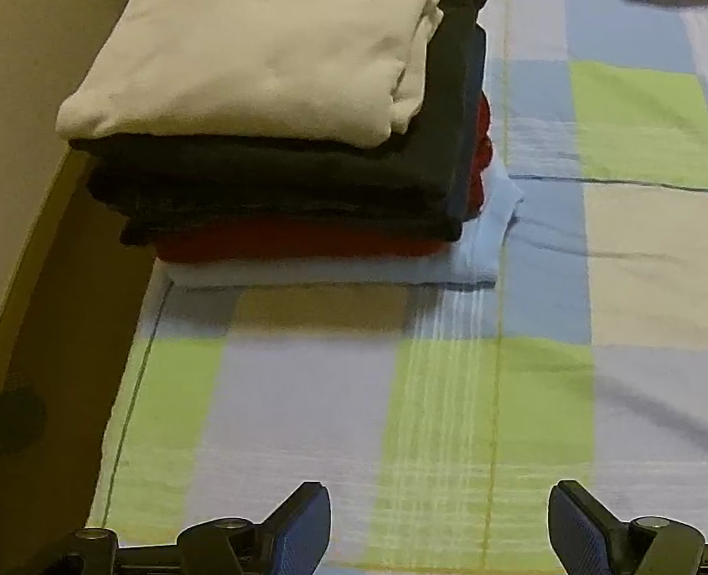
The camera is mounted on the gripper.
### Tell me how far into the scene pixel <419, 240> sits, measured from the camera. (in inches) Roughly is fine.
Approx. 18 in

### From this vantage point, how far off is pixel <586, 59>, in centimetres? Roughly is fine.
Approx. 59 cm

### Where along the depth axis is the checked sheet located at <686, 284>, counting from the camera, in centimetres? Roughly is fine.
Approx. 44 cm

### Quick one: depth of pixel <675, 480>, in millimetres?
Approx. 358 mm

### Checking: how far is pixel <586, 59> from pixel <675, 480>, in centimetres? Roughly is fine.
Approx. 44 cm

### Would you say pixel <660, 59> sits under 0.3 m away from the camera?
No

